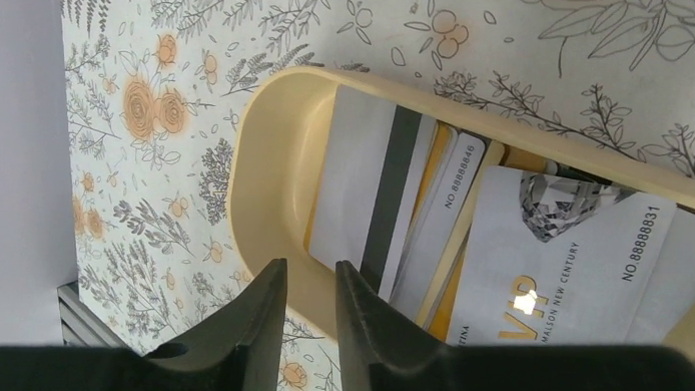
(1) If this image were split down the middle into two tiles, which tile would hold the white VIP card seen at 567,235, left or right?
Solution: Right
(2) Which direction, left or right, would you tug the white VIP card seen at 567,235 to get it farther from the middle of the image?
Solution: Right
